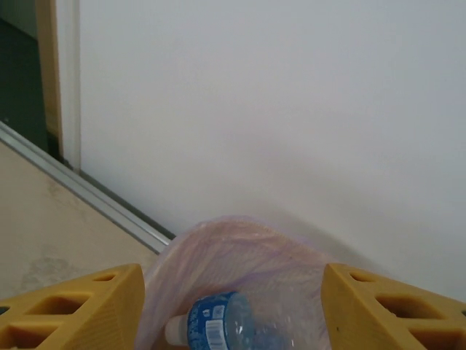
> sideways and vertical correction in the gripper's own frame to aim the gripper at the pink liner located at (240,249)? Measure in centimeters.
right: 0.7 cm; down: 13.5 cm
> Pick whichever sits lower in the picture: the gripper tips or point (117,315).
point (117,315)
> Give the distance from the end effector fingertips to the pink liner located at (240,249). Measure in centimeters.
21.4 cm
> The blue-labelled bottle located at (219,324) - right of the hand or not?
no
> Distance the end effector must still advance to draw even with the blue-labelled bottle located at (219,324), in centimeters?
9.7 cm
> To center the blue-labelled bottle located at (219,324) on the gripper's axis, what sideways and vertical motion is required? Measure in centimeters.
left: 1.2 cm; down: 16.0 cm
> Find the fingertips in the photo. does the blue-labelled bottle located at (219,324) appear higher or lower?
lower
